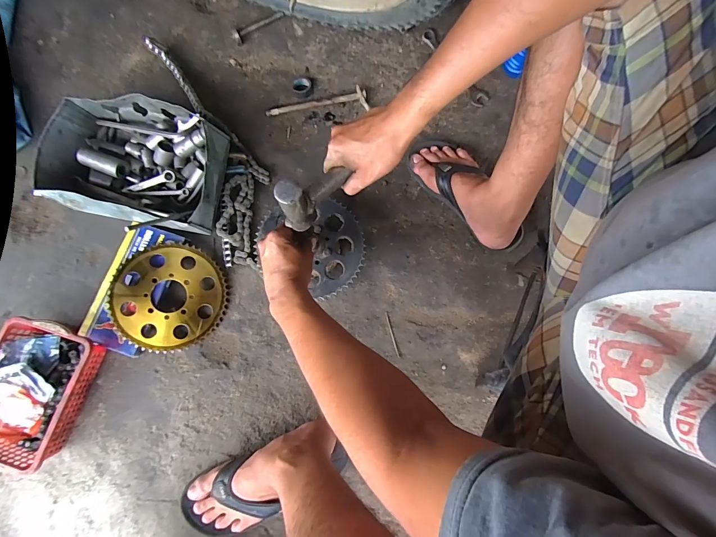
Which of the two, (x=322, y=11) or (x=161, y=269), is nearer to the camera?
(x=161, y=269)

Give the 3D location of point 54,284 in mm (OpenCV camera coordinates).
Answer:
(-614, 32, 685)

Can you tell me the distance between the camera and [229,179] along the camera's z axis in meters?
0.70

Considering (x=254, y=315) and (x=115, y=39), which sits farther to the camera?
(x=115, y=39)

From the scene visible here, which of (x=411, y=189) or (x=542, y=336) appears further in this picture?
(x=411, y=189)

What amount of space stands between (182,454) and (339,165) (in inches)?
22.63

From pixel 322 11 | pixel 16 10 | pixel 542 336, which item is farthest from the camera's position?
pixel 16 10

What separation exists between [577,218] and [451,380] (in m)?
0.39

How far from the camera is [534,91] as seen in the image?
417 mm

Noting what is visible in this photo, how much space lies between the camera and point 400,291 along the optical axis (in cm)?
68.4

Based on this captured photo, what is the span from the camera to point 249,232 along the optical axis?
2.258 ft

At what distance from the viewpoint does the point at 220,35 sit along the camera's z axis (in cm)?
80.9

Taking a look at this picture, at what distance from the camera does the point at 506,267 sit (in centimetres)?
70.3

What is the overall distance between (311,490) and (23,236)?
0.78 meters

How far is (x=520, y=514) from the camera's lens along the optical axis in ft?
0.54

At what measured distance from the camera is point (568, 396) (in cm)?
26.0

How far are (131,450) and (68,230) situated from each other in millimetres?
456

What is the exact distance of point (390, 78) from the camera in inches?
30.57

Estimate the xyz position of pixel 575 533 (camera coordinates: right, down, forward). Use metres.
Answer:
(0.093, 0.113, 0.144)

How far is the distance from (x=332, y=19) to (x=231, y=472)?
93.2 cm

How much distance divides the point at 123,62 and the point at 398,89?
2.122 ft

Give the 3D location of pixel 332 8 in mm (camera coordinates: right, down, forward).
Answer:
(-54, -562, 731)

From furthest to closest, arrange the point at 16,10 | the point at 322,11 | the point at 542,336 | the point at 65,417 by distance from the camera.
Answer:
the point at 16,10 → the point at 322,11 → the point at 65,417 → the point at 542,336
